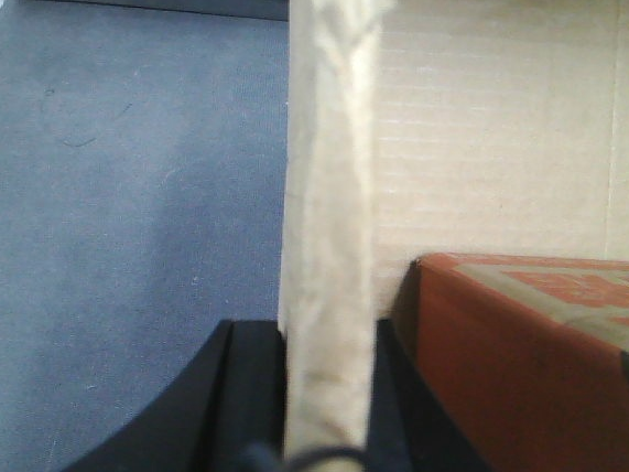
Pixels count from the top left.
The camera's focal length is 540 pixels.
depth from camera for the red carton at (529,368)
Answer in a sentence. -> Its depth is about 0.144 m.
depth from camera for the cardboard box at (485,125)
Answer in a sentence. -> Its depth is about 0.255 m.
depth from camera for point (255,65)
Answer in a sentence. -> Its depth is about 0.736 m.
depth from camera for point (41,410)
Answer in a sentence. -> Its depth is about 0.457 m.
